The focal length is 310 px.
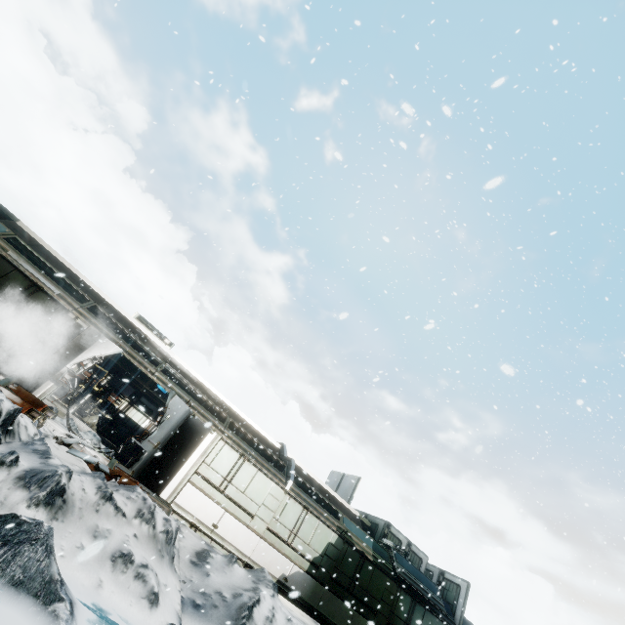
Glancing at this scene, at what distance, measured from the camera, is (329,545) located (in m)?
13.2

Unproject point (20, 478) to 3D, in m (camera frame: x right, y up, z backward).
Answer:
(-5.52, -3.12, -5.90)

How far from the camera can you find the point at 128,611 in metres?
5.62

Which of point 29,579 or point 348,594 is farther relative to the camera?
point 348,594

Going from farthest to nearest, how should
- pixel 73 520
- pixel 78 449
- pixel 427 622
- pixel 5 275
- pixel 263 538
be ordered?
1. pixel 427 622
2. pixel 263 538
3. pixel 5 275
4. pixel 78 449
5. pixel 73 520

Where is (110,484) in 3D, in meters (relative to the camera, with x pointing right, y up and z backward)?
(-5.41, -4.62, -8.38)

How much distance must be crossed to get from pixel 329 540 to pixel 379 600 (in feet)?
11.9

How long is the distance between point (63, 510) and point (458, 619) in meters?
19.6

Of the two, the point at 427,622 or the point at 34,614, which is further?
the point at 427,622

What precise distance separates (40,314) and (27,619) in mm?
9309

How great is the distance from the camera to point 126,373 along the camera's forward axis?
17469 mm

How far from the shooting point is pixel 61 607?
14.2ft

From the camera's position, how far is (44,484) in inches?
235

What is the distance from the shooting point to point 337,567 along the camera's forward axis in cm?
1311

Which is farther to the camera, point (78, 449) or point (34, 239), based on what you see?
point (34, 239)

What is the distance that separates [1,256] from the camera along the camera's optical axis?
10398mm

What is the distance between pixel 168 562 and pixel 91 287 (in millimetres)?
11507

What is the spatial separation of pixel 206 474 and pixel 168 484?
4.24ft

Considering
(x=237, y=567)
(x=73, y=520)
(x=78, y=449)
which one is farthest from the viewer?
(x=237, y=567)

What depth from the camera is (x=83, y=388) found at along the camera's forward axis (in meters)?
16.0

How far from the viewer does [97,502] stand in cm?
689

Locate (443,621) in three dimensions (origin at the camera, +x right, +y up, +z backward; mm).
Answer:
(6275, -14766, -14930)

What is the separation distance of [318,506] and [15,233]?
1718 centimetres
